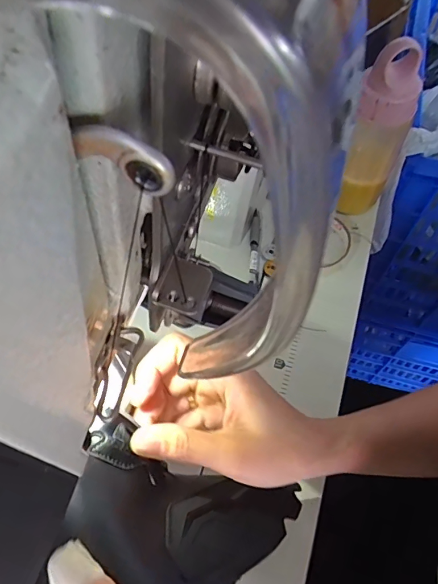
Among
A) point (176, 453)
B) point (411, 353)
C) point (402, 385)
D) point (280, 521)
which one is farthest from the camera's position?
point (402, 385)

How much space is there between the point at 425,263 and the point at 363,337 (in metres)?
0.307

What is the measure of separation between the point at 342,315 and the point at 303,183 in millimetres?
158

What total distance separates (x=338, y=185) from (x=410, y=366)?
65.4cm

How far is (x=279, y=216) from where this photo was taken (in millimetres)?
545

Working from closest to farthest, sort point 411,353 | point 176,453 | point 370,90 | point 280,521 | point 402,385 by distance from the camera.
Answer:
1. point 176,453
2. point 280,521
3. point 370,90
4. point 411,353
5. point 402,385

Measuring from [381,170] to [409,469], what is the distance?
312mm

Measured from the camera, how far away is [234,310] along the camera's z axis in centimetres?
15.5

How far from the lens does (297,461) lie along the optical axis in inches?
10.69

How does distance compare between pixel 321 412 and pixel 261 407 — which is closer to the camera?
pixel 261 407

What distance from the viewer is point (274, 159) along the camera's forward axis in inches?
19.33

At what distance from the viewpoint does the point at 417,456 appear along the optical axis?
342 millimetres

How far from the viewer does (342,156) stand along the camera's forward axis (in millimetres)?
476

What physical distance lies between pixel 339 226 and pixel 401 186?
0.118 meters

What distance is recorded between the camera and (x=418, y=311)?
82.3 centimetres

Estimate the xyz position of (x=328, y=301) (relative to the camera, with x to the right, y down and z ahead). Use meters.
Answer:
(0.127, 0.012, 0.513)

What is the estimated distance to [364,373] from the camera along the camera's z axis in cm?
111.1

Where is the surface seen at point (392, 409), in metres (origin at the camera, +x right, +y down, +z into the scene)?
(0.140, 0.095, 0.356)

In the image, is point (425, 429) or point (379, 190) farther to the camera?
point (379, 190)

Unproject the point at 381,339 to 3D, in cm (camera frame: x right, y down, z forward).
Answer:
(34.9, 10.2, 94.9)

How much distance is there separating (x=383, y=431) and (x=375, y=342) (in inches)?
27.19

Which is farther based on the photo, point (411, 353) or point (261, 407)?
point (411, 353)

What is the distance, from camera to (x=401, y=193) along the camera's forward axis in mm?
584
